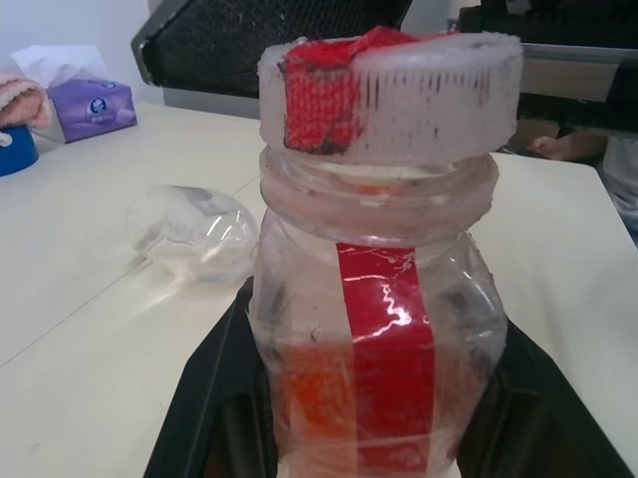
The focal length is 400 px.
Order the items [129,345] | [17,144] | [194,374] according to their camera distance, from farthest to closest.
1. [17,144]
2. [129,345]
3. [194,374]

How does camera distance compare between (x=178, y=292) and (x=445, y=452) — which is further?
(x=178, y=292)

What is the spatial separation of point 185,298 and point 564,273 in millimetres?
295

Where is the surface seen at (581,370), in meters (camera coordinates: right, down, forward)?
(0.158, 0.077, 0.231)

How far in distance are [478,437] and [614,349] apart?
0.247 meters

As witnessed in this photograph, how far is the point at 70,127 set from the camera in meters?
0.559

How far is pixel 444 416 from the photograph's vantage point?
2.38 inches

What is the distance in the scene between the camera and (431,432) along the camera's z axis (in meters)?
0.061

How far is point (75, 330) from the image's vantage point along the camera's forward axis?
0.829 feet

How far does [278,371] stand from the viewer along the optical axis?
0.061 meters

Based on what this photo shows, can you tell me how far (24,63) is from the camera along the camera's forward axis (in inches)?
20.89

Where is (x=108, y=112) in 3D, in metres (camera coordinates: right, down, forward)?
(-0.320, -0.200, 0.596)

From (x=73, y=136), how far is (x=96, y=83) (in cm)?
9.4

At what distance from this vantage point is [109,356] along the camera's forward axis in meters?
0.236

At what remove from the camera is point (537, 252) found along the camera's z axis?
33.7cm

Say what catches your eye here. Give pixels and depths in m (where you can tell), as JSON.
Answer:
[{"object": "wine glass", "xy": [194, 233]}, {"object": "red label strip", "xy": [383, 344], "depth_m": 0.055}]

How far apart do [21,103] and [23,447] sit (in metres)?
0.450

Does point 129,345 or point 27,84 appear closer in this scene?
point 129,345
